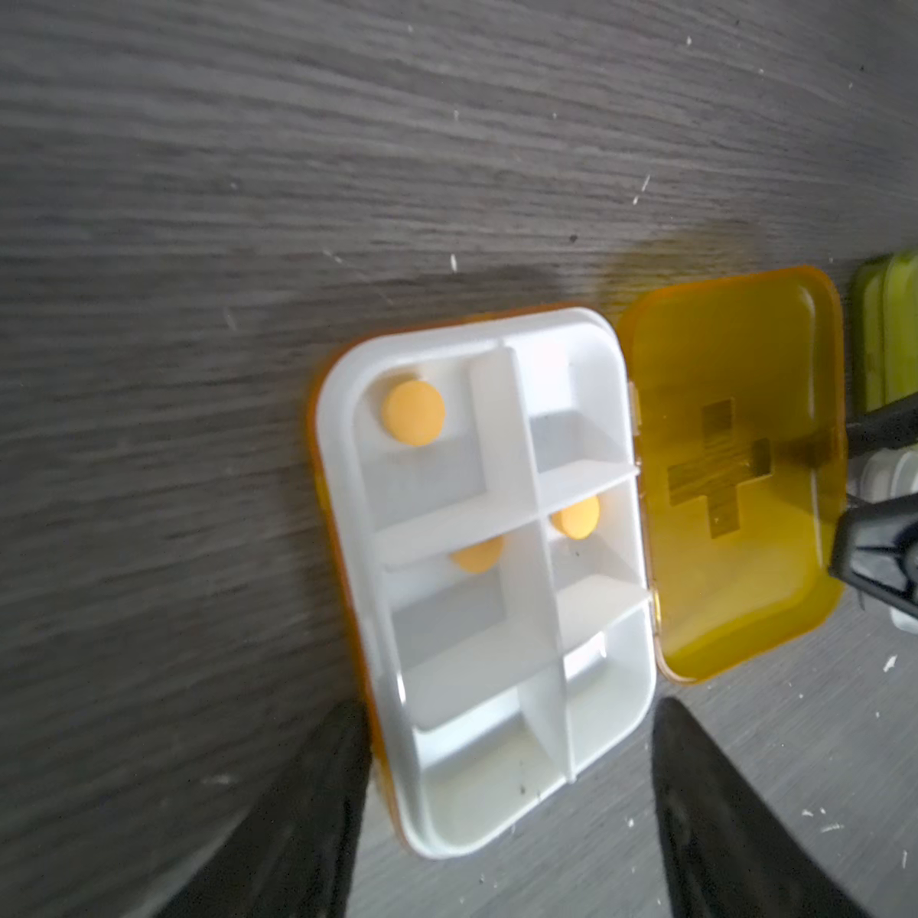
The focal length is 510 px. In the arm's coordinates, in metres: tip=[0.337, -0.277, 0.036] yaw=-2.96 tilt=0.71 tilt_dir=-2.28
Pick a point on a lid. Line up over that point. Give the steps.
Lid: pixel (778, 505)
Going straight down, the gripper lands at: (481, 717)
Offset right in the picture ≈ 0.095 m
Offset up in the picture ≈ 0.031 m
Picture right, in the arm's axes = (cos(yaw), sin(yaw)) = (cos(-2.96), sin(-2.96)) = (-0.984, -0.181)
Picture up, in the arm's axes = (-sin(yaw), cos(yaw)) = (0.181, -0.984)
Move = offset right × picture right + offset up × picture up = 0.095 × (-0.984, -0.181) + 0.031 × (0.181, -0.984) = (-0.088, -0.048) m
Goal = tip + move = (0.337, -0.277) + (-0.088, -0.048) = (0.249, -0.325) m
Distance to move = √((-0.088)² + (-0.048)²) = 0.100 m
Lined up before moving (within 0.02 m)? 0.100 ≥ 0.02, so no
